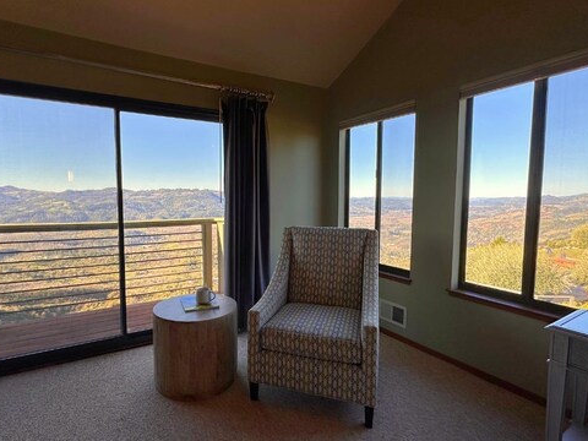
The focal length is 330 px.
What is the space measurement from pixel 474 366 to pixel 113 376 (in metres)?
2.47

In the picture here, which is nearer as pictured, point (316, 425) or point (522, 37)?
point (316, 425)

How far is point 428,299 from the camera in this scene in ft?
8.84

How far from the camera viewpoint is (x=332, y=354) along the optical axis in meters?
1.80

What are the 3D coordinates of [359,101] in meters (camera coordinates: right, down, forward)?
(0.59, -1.12, 3.18)

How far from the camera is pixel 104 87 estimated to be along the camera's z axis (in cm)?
231

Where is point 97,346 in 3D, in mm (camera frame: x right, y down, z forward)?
(-1522, 968, 2402)

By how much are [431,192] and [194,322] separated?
197cm

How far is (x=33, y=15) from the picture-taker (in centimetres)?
197

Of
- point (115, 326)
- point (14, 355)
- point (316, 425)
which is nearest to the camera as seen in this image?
point (316, 425)

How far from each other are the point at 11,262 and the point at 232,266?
1713 millimetres

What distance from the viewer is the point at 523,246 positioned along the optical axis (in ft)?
7.46

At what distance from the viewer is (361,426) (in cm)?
181

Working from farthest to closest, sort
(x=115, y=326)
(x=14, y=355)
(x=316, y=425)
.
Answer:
(x=115, y=326) → (x=14, y=355) → (x=316, y=425)

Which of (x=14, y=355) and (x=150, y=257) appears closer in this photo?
(x=14, y=355)

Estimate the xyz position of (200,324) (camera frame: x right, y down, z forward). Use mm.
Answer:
(-561, 611, 1902)

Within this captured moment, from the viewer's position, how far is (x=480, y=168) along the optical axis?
2.46m

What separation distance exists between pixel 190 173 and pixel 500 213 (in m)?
2.52

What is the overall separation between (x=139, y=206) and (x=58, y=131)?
81 centimetres

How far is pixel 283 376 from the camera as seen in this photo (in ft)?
6.17

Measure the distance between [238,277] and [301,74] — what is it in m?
2.02

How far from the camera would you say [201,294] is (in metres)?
2.14
